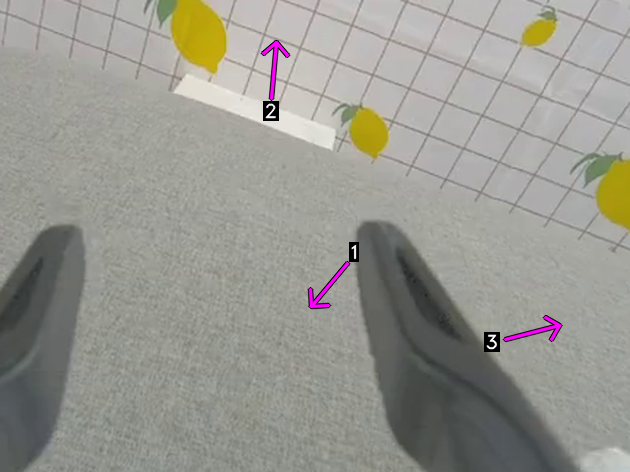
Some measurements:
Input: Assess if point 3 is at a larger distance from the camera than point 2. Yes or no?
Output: no
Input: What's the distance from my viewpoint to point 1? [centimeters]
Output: 32.0 centimeters
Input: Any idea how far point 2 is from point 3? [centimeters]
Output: 63.8 centimeters
